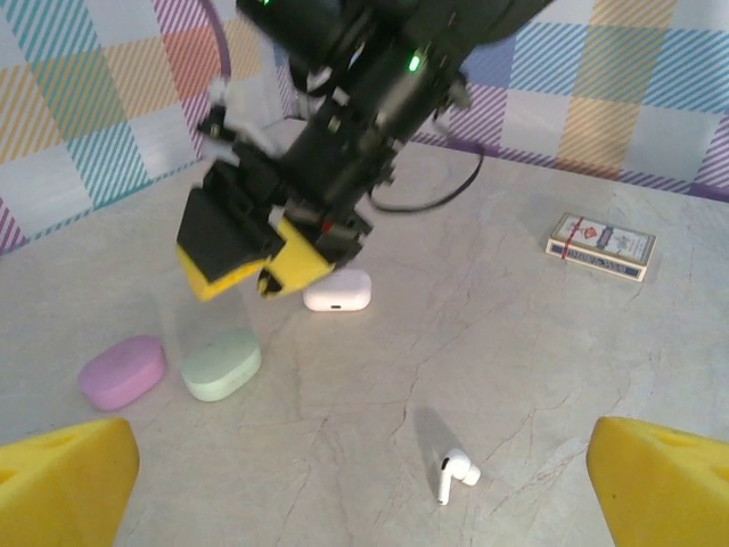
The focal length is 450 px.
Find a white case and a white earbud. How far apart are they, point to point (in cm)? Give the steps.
White case: at (337, 292), depth ≈ 38.2 cm
White earbud: at (458, 473), depth ≈ 26.1 cm
Offset in the image plane ≈ 12.7 cm
Depth offset = 38.2 - 26.1 = 12.1 cm
Total distance = √(offset in the image plane² + depth offset²) = √(12.7² + 12.1²) = 17.5 cm
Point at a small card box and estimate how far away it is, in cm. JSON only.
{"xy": [601, 245], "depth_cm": 42.5}
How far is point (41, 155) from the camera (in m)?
0.516
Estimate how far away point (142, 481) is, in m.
0.274
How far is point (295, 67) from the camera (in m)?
0.263
